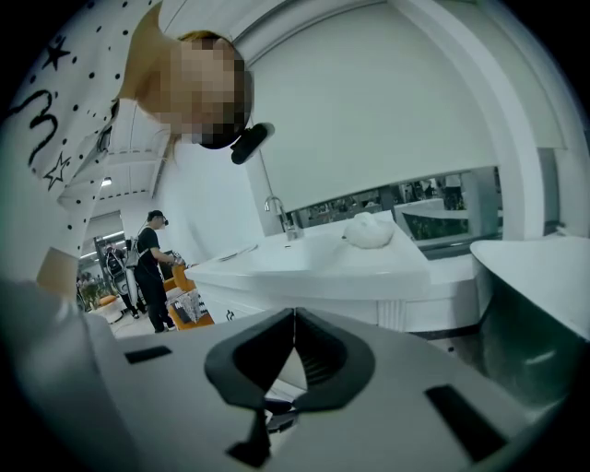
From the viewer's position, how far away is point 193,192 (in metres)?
1.374

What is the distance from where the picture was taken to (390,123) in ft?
1.786

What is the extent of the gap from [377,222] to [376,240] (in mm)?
58

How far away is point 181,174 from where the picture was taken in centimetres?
149.6

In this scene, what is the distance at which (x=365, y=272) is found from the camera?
191 millimetres

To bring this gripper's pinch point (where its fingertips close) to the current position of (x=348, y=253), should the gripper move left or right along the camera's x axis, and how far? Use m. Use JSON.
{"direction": "right", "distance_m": 0.150}

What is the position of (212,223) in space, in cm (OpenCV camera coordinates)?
(-84.1, -11.3, 127.6)

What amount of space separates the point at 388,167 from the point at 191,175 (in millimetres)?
1889

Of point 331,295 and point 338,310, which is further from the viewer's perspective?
point 338,310

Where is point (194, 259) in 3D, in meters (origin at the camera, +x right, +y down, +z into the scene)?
(-1.571, 0.382, 1.849)

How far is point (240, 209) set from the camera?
39.88 inches

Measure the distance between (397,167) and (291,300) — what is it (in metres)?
0.806

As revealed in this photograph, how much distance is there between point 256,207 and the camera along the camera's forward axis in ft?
3.059

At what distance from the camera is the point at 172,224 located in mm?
2127

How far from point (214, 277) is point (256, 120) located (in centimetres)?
120.4

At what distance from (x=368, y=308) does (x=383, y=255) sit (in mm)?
121

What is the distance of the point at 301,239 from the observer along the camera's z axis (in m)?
0.734

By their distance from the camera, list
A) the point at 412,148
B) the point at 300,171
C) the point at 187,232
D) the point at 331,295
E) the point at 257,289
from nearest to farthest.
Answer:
the point at 331,295, the point at 257,289, the point at 412,148, the point at 300,171, the point at 187,232

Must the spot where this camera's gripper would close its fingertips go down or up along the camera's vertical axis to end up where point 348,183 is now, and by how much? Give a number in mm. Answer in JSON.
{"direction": "up", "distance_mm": 351}

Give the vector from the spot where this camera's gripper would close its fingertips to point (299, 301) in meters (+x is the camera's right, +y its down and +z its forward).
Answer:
(0.014, 0.106, 0.203)

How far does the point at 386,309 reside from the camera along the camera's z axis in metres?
0.214

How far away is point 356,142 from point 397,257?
0.735 meters

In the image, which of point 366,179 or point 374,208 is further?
point 374,208

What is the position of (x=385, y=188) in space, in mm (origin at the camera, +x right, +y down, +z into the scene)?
(517, -267, 701)

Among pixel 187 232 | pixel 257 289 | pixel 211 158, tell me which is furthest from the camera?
pixel 187 232

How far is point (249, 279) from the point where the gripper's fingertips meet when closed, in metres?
0.252

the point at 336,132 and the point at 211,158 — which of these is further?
the point at 211,158
